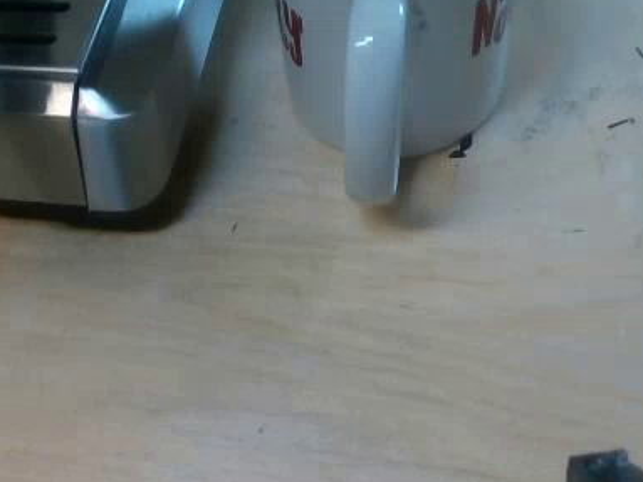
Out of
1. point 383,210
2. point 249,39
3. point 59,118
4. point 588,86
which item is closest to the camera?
point 59,118

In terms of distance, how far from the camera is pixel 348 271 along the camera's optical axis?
0.346 metres

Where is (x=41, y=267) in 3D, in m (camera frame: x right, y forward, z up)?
(-0.098, 0.355, -0.009)

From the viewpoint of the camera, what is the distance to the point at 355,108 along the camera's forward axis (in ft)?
0.986

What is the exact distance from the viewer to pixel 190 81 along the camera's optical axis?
1.187ft

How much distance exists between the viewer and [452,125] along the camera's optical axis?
366mm

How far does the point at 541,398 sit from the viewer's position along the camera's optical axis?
312 mm

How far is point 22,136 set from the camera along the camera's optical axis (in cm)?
33.5

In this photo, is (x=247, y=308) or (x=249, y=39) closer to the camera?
(x=247, y=308)

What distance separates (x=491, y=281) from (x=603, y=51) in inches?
4.49

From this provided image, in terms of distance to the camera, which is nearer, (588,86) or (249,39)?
(588,86)

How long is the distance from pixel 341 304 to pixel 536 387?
67 mm

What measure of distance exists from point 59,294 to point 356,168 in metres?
0.112

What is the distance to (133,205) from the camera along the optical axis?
34.6 centimetres

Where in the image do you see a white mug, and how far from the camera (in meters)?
(393, 26), 0.296 meters

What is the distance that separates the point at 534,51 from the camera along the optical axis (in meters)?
0.403

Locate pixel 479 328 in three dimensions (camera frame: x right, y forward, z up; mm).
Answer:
(50, 329, -28)

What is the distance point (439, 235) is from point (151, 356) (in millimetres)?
105
